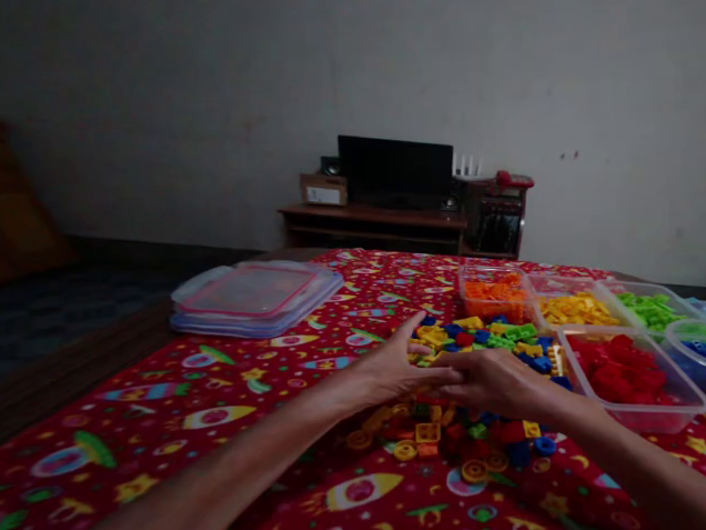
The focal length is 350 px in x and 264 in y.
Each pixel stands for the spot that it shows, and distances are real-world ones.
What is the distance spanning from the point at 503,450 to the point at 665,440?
0.17 meters

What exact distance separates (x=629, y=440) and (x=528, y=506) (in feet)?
0.37

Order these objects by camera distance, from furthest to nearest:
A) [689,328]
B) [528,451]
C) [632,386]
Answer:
[689,328]
[632,386]
[528,451]

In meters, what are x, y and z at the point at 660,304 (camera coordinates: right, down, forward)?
(0.535, 0.080, 0.486)

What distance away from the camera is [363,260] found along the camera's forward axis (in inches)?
32.50

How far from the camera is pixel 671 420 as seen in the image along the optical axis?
0.786 feet

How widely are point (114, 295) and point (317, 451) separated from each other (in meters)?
2.27

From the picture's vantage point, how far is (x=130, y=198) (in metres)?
2.24

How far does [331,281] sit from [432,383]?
0.38 meters

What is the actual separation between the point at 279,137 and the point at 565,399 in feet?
6.92

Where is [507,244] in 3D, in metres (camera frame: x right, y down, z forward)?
(0.684, -0.143, 1.524)

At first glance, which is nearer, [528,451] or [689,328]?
[528,451]

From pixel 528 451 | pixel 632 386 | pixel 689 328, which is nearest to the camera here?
pixel 528 451

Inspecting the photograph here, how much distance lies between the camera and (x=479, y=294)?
485mm

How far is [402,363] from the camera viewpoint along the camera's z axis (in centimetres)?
28.9

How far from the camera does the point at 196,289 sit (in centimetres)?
59.1

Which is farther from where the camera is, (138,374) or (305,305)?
(305,305)

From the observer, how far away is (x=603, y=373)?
11.51 inches

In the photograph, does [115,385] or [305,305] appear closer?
[115,385]

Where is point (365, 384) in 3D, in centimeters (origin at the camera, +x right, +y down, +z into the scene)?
(0.6, 11.8, 26.4)

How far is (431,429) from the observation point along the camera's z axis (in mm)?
290

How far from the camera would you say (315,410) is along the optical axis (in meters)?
0.24

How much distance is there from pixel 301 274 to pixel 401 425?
0.39 meters
